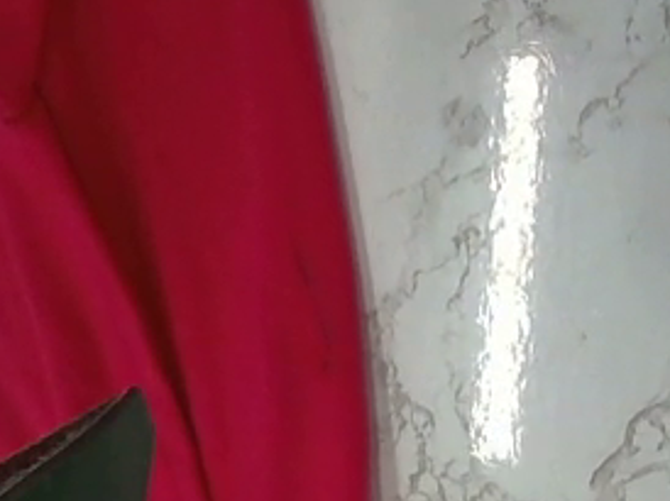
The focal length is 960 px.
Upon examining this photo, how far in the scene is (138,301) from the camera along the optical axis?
302mm

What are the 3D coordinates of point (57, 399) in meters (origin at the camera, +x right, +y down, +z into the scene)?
(-0.092, 0.050, 0.328)

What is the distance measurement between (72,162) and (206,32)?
6.1 centimetres

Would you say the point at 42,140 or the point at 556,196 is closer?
the point at 556,196

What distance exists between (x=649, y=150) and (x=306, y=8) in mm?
100

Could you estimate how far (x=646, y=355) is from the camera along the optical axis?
234 millimetres

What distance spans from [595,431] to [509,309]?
0.039 meters

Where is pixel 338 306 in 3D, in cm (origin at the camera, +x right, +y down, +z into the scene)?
(0.1, 1.6, 27.3)

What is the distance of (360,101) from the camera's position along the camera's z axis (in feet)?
0.858

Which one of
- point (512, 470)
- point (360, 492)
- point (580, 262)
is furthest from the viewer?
point (360, 492)

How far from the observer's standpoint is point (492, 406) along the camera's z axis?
0.259 meters

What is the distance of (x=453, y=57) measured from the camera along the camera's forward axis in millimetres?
245

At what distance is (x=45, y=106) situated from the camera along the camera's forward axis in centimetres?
29.7

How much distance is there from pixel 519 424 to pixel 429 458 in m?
0.031

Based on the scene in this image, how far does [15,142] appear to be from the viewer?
0.305 metres

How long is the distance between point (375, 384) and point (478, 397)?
0.032 m

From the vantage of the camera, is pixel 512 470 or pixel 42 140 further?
pixel 42 140

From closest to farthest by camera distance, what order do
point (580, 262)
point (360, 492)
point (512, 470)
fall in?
point (580, 262)
point (512, 470)
point (360, 492)

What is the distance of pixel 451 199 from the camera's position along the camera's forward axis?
253 mm

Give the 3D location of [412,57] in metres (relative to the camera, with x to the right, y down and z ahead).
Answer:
(0.020, -0.050, 0.251)

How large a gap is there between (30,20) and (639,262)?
187 mm

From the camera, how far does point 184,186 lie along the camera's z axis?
0.949ft
